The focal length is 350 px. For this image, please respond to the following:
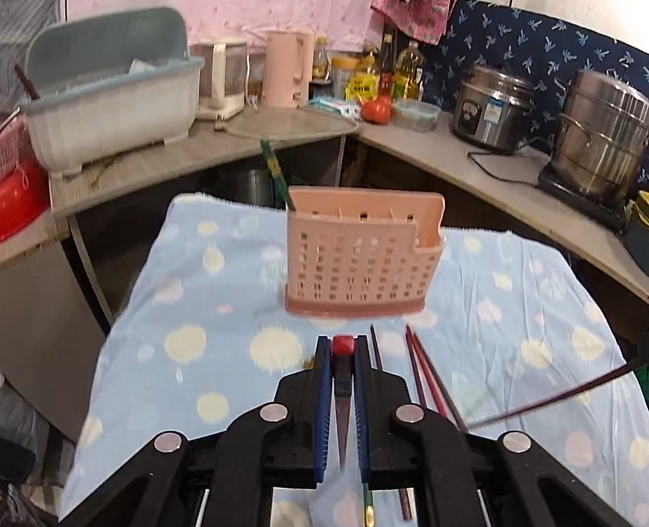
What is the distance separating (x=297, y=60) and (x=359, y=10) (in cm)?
50.2

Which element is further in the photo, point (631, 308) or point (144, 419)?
point (631, 308)

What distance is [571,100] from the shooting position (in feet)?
2.139

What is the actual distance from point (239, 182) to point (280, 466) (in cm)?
91.3

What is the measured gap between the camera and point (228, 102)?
83.2 centimetres

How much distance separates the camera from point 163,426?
0.950 feet

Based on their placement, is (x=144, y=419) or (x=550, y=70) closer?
(x=144, y=419)

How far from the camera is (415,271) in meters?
0.403

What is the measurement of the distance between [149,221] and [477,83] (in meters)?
1.089

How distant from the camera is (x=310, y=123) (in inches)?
34.18

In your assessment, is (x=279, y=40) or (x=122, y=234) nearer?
(x=279, y=40)

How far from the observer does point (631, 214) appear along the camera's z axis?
1.981ft

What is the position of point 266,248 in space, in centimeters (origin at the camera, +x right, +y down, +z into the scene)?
(-8.6, -2.2, 51.3)

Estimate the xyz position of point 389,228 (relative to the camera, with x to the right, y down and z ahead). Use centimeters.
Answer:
(6.7, -3.6, 35.4)

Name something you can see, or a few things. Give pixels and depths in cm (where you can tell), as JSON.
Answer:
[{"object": "pink holder", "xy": [363, 259], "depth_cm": 38.0}, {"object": "red chopstick", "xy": [342, 345]}]

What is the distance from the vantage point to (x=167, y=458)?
0.058m

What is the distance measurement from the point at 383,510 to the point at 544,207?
29.88 inches

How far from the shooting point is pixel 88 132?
0.518 meters
